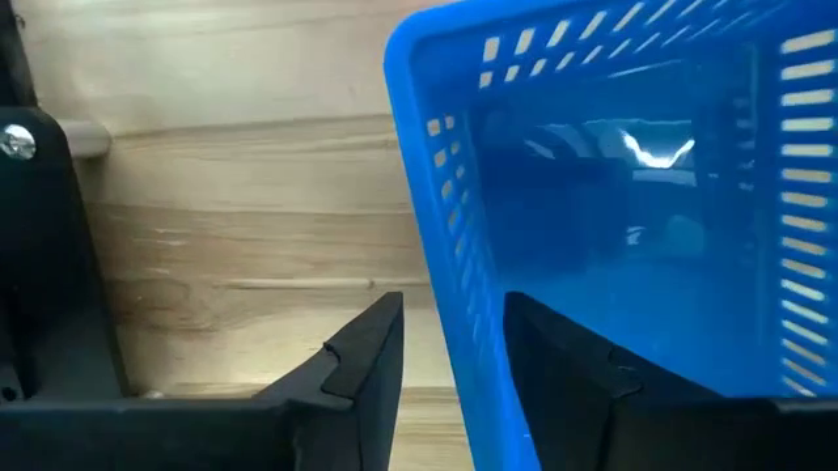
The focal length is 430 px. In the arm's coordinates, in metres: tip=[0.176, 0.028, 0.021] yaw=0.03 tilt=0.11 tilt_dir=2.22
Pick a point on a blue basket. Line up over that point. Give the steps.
Blue basket: pixel (618, 128)
Going straight down, the gripper lands at: (460, 313)
Offset right in the image ≈ 0.049 m
Offset up in the image ≈ 0.046 m
Image right, in the arm's axes = (cos(yaw), sin(yaw)) = (cos(0.03), sin(0.03)) = (1.000, 0.030)
Image up, in the arm's axes = (-sin(yaw), cos(yaw)) = (-0.030, 1.000)
Move = offset right × image right + offset up × image up = 0.049 × (1.000, 0.030) + 0.046 × (-0.030, 1.000) = (0.048, 0.047) m
Target = tip + move = (0.176, 0.028) + (0.048, 0.047) = (0.224, 0.075) m
Length of the move = √(0.048² + 0.047²) = 0.067 m
Lined up before moving (within 0.02 m)? 0.067 ≥ 0.02, so no
